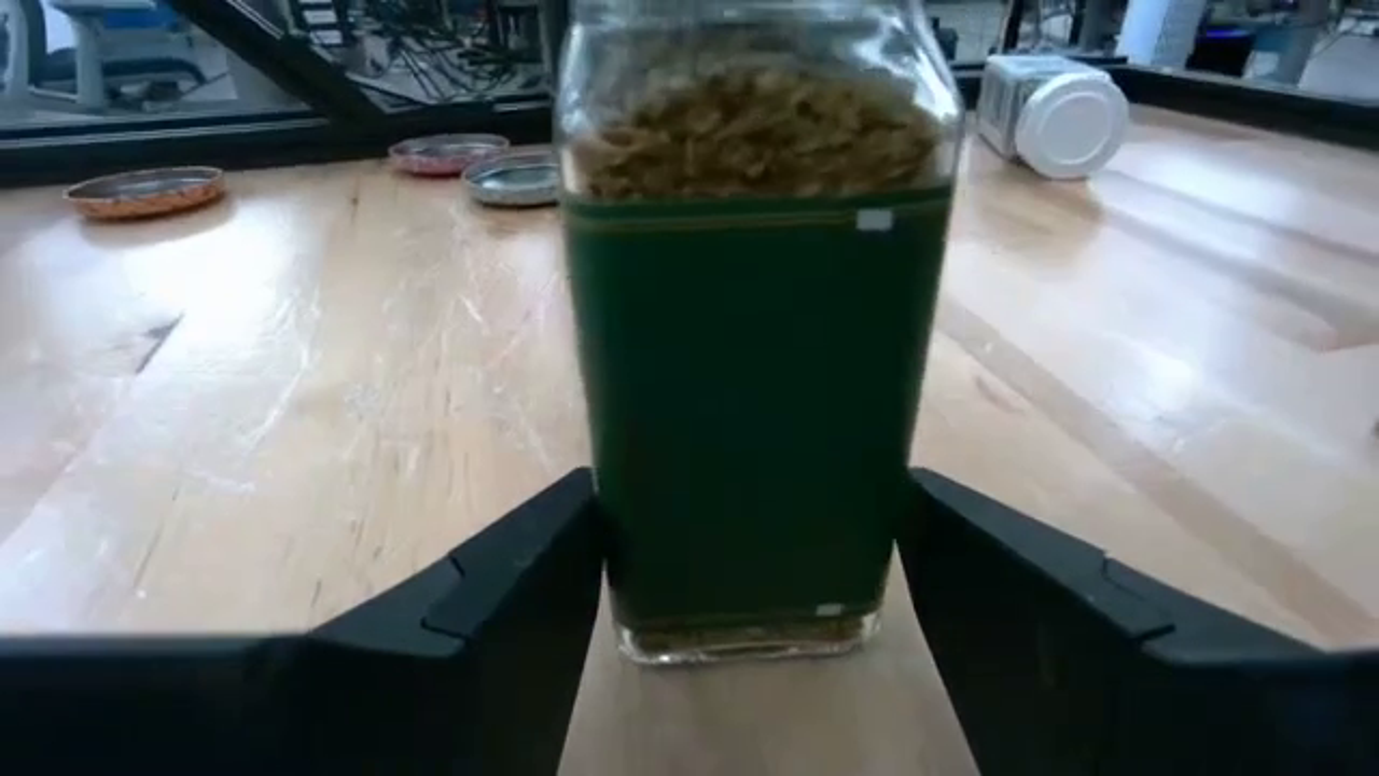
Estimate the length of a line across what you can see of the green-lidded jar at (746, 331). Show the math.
Actual size ≈ 4.1 cm
Edge pixels: (578, 331), (929, 331)
Apparent size = 929 - 578 = 351 px
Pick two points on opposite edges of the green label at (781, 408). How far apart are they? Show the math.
Actual size ≈ 4.1 cm
Edge pixels: (591, 415), (916, 404)
Apparent size = √((916 - 591)² + (415 - 404)²) = 325 px
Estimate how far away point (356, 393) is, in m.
0.18
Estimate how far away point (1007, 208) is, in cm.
29.4
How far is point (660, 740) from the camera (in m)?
0.10
